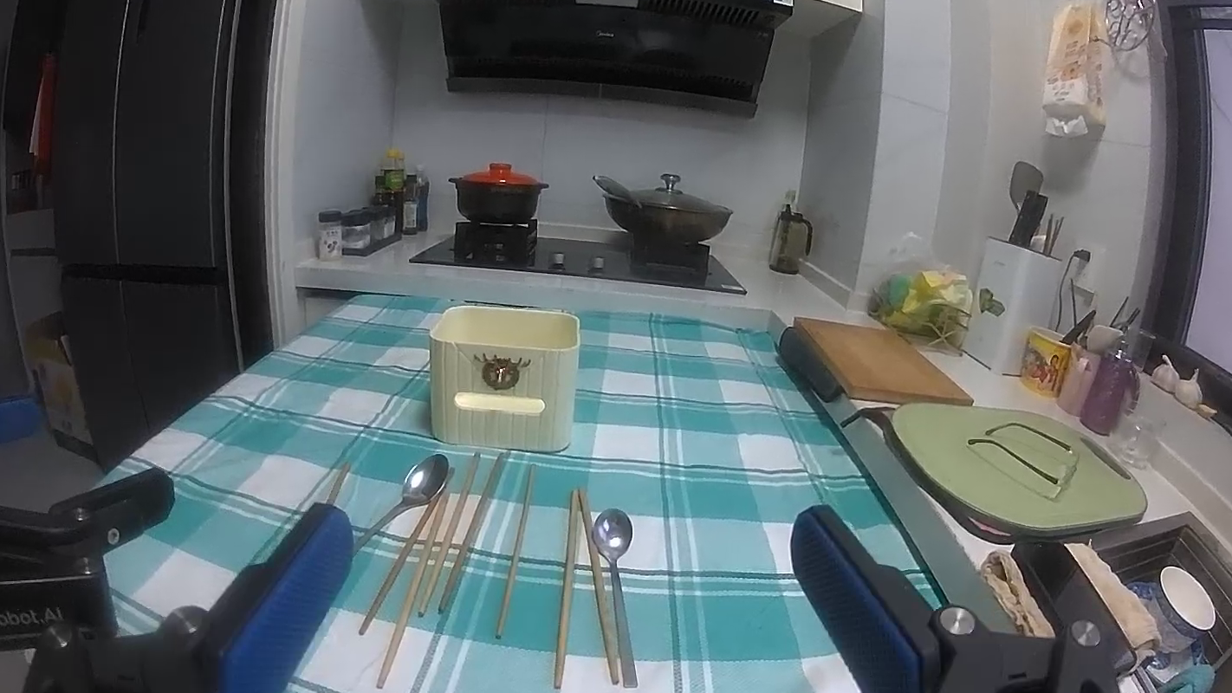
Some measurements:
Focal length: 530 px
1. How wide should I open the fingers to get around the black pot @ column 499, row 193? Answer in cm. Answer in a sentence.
The black pot @ column 499, row 193 has a width of 20.0 centimetres.
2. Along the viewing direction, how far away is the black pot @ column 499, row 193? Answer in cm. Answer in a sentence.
Looking through the camera, the black pot @ column 499, row 193 is about 120.7 centimetres away.
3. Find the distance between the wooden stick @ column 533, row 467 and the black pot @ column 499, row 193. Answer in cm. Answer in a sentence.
Taking depth into account, the wooden stick @ column 533, row 467 and the black pot @ column 499, row 193 are 82.6 centimetres apart.
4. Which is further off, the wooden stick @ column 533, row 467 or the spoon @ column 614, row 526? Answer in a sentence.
Depth comparison of the wooden stick @ column 533, row 467 and the spoon @ column 614, row 526: the farther is the wooden stick.
